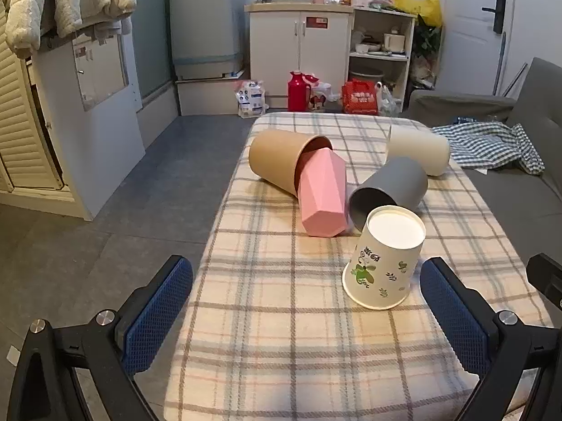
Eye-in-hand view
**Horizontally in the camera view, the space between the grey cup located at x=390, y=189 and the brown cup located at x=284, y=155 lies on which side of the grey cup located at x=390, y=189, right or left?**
left

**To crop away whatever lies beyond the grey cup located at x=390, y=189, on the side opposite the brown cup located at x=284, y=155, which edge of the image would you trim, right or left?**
right

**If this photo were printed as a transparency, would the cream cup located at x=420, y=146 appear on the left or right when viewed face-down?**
left

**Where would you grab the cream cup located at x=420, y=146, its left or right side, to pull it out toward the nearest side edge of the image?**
right

